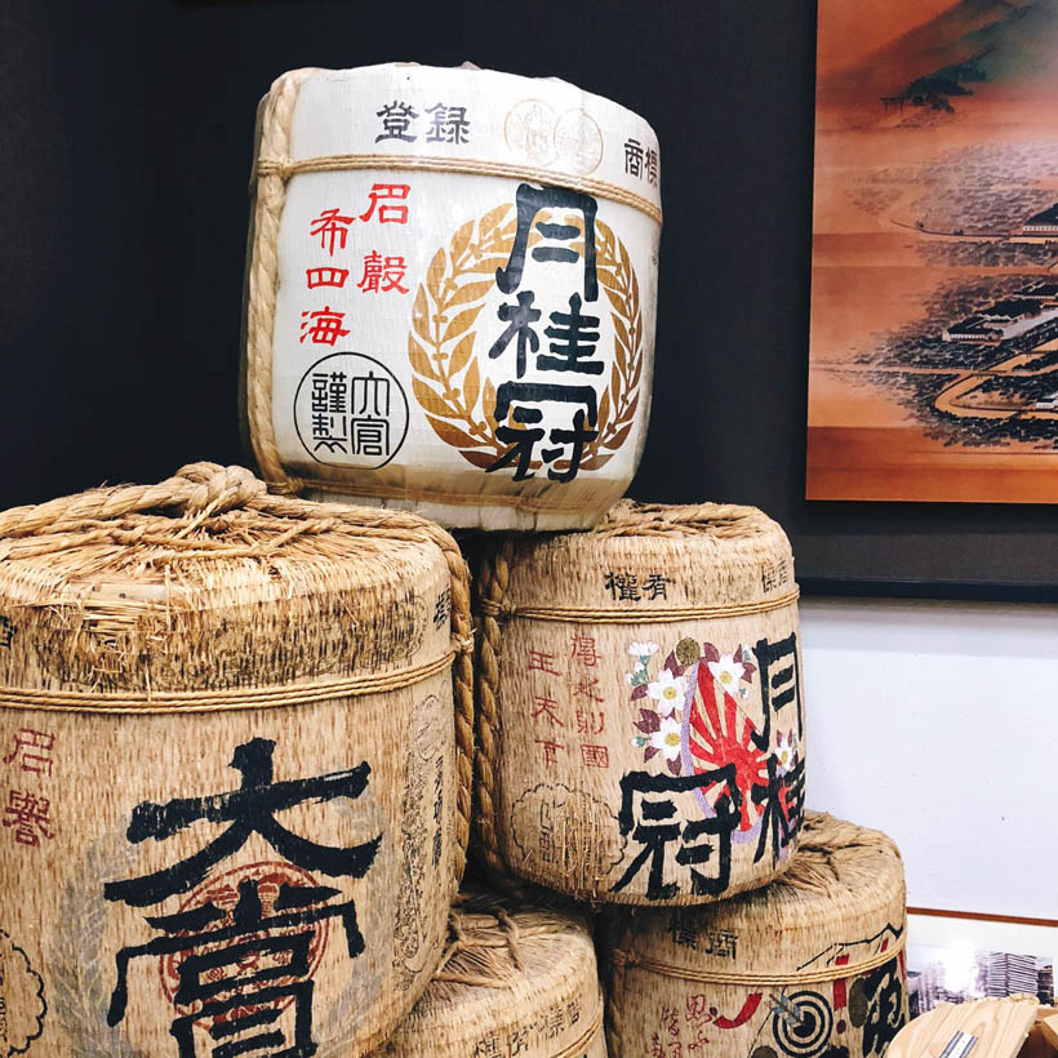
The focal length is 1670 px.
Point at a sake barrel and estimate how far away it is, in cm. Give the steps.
Pixel: (450, 292)
Opposite edges: (400, 63), (501, 528)
Size in the image = sqrt((501 - 400)^2 + (528 - 63)^2) = 476 px
True size: about 58.0 cm
Distance = focal length * true size / size in the image = 1670 * 58.0 / 476 = 203.5 cm
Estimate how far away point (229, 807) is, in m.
1.646
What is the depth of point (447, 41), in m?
2.805
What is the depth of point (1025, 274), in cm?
262.8
